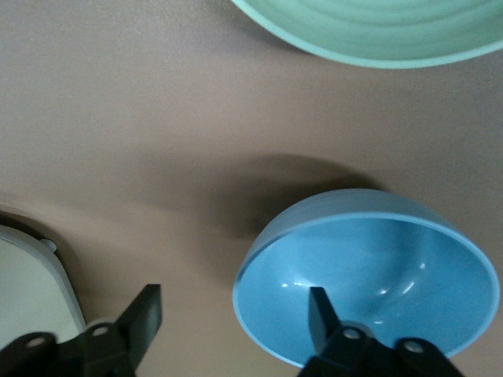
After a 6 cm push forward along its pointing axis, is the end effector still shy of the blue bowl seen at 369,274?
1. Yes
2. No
2. No
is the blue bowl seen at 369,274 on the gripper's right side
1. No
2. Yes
2. Yes
